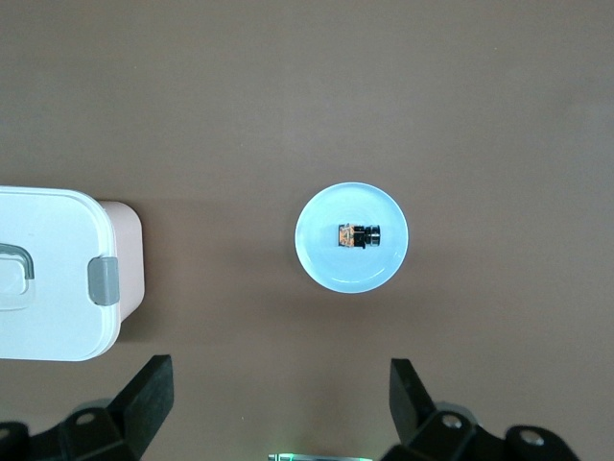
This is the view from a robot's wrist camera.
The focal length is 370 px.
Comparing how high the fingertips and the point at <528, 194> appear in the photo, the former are lower.
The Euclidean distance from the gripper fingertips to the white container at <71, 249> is 45 cm.
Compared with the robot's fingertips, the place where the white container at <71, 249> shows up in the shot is higher.
